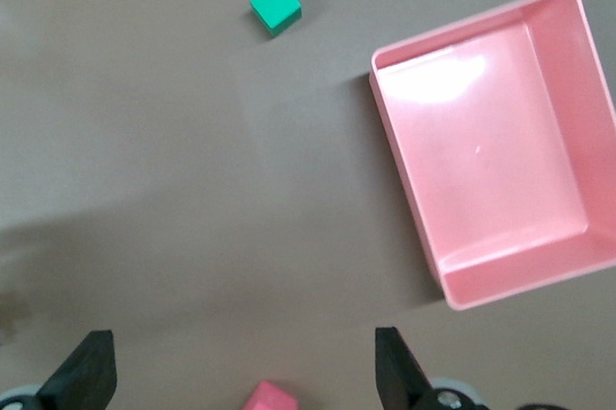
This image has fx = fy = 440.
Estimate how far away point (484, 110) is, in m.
0.596
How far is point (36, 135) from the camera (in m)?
0.649
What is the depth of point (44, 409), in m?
0.109
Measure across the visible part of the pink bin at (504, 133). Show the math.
Real span ≈ 24.2 cm
Opposite edges: (403, 182), (615, 117)
Apparent span = sqrt((615 - 403)^2 + (182 - 117)^2) = 222 px
